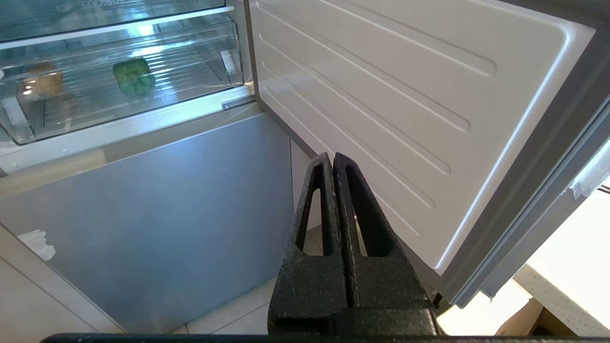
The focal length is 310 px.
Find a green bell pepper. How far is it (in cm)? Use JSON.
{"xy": [134, 76], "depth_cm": 62.7}
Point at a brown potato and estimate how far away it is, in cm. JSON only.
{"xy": [44, 82], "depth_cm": 55.9}
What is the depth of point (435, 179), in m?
0.339
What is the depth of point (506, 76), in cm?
24.1
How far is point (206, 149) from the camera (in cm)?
72.6
